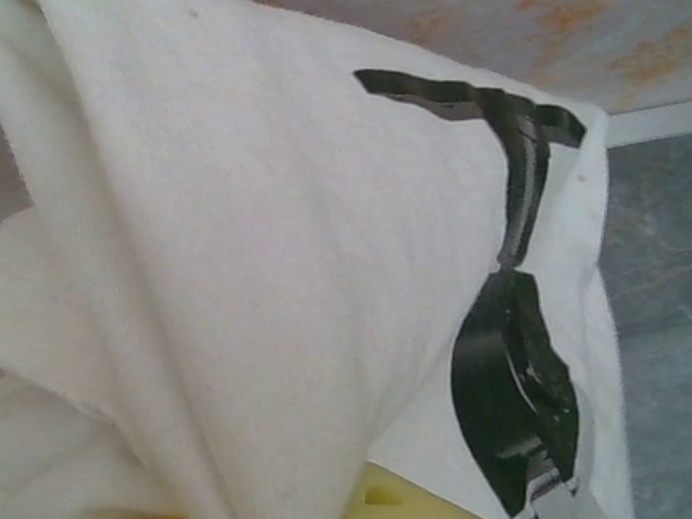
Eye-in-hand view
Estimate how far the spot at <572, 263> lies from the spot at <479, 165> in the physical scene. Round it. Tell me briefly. I get 7 cm.
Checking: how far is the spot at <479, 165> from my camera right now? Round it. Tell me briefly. About 13 cm from the camera.
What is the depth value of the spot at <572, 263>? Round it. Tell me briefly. Its depth is about 19 cm.
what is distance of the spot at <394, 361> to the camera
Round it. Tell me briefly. It's about 10 cm away.
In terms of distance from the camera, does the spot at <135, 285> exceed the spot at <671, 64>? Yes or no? no
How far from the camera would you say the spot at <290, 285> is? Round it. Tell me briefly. 8 cm or so.
